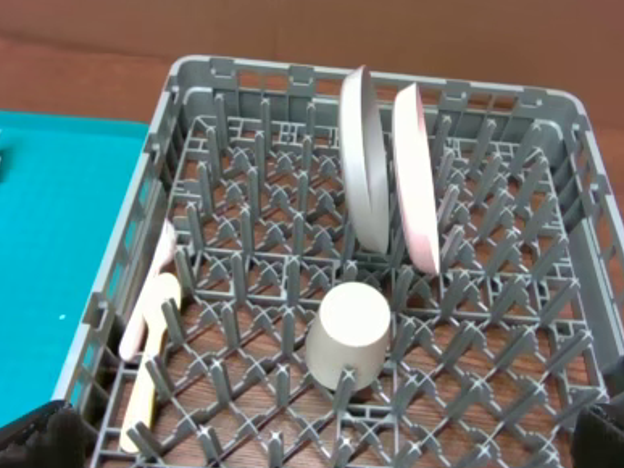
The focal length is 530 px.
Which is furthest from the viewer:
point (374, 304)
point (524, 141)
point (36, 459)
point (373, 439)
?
point (524, 141)

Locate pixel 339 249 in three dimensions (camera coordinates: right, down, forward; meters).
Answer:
(0.031, 0.017, 0.585)

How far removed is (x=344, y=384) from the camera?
438mm

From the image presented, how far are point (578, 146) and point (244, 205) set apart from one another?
396mm

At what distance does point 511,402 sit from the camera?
0.494 meters

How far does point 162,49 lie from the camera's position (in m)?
0.771

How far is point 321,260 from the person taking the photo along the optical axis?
563mm

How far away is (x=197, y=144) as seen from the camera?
25.92 inches

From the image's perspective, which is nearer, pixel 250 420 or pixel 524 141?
pixel 250 420

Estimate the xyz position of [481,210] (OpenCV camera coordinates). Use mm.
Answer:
(205, -28, 628)

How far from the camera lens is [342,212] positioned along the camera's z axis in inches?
24.22

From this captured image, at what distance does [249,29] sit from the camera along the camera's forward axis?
72.4cm

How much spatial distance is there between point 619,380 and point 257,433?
33.9 cm

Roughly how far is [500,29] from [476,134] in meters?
0.137

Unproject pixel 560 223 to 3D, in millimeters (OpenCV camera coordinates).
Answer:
(291, -12, 603)

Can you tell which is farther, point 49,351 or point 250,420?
point 49,351

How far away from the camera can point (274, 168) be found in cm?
64.8

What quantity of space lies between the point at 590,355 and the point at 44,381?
53.1cm

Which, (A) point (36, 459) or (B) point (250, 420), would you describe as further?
(B) point (250, 420)

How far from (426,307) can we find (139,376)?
0.288 metres

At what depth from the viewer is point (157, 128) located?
0.554 meters

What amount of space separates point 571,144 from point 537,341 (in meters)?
0.247

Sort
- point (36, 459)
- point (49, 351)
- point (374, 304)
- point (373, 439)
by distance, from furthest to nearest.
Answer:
point (49, 351) > point (373, 439) > point (374, 304) > point (36, 459)
